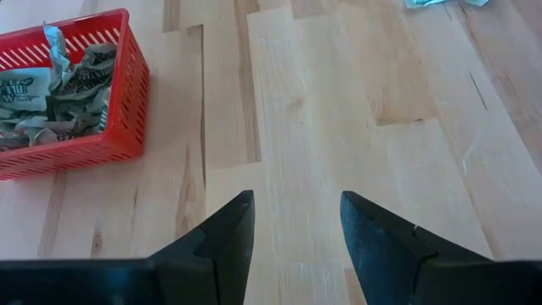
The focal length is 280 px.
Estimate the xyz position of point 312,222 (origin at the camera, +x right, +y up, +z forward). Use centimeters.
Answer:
(2.7, -4.6, 18.1)

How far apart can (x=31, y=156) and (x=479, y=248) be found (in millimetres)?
286

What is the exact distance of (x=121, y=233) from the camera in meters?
0.199

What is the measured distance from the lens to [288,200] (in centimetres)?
18.9

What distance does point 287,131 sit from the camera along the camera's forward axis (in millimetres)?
210

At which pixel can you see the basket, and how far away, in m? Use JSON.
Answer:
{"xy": [127, 110], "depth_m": 0.196}

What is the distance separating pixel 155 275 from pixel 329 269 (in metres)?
0.154

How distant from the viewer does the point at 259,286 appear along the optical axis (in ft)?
0.560

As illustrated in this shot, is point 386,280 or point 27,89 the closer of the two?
point 386,280

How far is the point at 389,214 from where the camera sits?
0.083 metres

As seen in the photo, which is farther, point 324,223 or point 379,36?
point 379,36

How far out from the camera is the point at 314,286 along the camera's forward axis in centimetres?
16.6

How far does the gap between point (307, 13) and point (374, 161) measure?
15.5 centimetres

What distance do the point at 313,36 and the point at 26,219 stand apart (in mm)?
278

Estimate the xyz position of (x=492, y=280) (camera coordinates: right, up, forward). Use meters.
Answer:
(0.034, -0.020, 0.041)

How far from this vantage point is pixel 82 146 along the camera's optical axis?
17.6 centimetres

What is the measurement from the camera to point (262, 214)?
0.617 feet

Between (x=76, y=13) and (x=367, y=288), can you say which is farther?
(x=76, y=13)
